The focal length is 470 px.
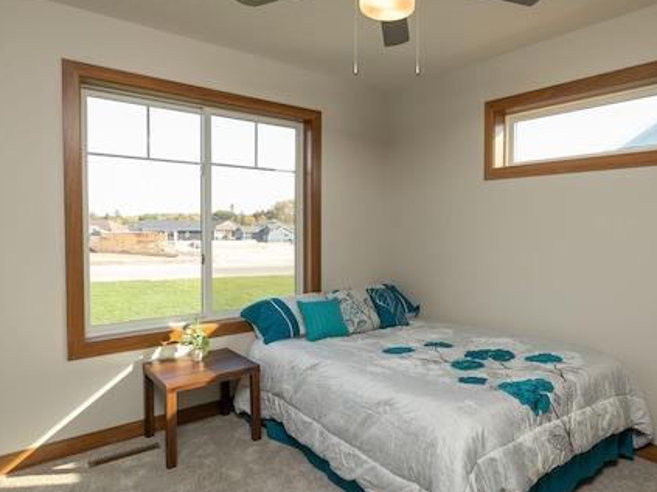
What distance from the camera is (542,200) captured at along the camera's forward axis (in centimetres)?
303

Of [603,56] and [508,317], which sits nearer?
[603,56]

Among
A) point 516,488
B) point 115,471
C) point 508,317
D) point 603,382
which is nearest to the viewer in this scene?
point 516,488

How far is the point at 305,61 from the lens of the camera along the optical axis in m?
3.63

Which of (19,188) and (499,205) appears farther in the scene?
(499,205)

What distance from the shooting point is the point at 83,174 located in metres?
3.06

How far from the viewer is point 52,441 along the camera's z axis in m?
2.90

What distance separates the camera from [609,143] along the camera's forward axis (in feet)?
9.14

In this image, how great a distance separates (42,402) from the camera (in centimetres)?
288

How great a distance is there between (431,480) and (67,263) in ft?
7.70

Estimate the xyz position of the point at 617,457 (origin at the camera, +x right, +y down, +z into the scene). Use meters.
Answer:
(1.62, 1.19, 2.44)

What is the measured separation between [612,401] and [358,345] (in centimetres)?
149

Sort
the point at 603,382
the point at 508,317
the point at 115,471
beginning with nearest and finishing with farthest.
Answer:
the point at 603,382, the point at 115,471, the point at 508,317

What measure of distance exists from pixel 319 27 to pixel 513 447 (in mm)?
2613

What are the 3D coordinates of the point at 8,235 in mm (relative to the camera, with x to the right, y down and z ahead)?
(-1695, -57, 2783)

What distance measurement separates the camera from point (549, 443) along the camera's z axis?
6.36 feet

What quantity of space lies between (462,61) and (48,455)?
3.68m

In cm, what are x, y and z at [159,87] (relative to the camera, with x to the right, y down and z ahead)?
(-106, -102, 319)

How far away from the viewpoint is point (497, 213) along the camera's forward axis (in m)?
3.34

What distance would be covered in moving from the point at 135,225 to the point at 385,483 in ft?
7.58

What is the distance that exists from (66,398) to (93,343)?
0.33 m

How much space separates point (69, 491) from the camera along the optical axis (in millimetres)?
2532
